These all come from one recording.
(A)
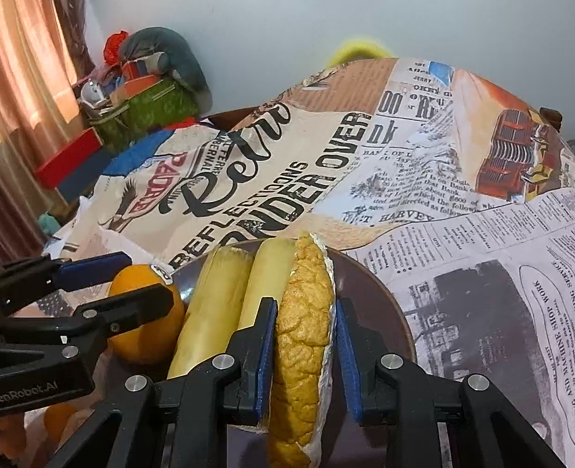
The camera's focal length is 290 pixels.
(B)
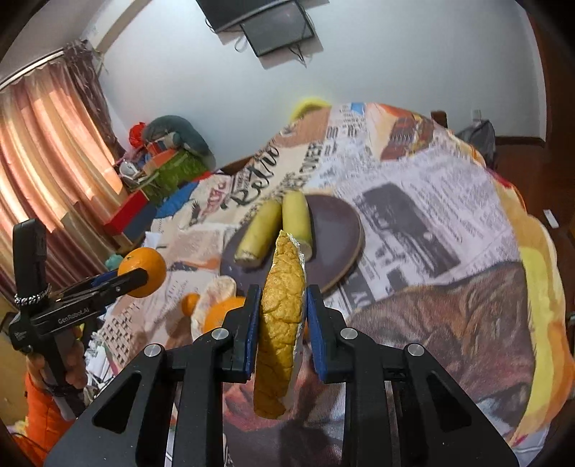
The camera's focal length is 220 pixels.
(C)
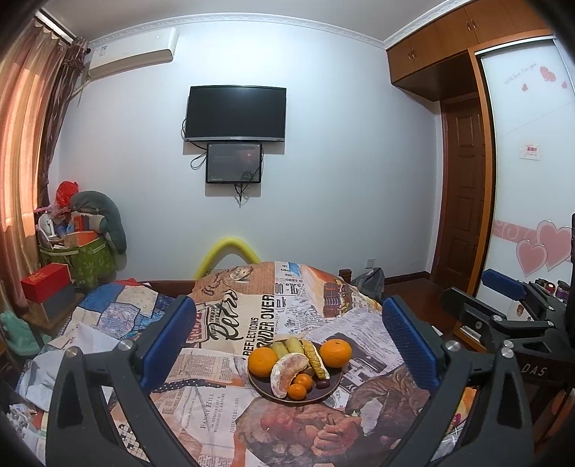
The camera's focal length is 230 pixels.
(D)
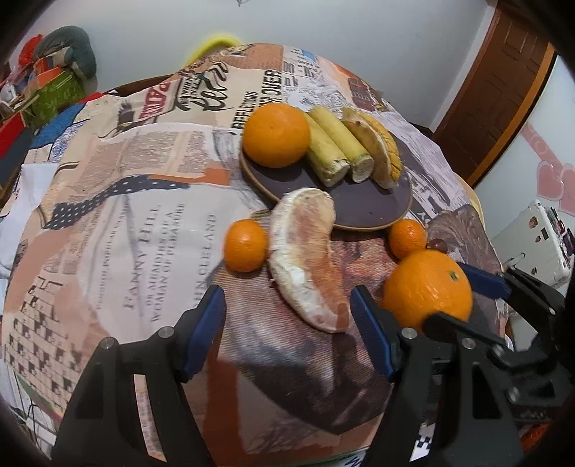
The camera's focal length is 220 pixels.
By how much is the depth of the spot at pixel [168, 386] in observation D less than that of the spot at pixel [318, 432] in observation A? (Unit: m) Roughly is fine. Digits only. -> 0.04
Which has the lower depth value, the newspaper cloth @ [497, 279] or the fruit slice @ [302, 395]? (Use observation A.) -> fruit slice
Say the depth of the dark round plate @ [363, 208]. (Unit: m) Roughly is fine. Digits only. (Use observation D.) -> 0.20
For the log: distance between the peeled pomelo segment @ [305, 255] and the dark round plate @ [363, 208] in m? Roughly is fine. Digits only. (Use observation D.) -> 0.10
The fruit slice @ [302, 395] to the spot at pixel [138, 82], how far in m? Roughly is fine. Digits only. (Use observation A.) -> 1.65
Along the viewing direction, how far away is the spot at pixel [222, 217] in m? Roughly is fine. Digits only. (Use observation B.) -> 0.42
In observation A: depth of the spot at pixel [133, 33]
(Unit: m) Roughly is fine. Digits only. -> 1.33
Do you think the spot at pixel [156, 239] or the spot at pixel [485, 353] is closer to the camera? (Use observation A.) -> spot at pixel [485, 353]
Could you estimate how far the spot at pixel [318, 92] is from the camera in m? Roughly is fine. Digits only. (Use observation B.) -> 1.23
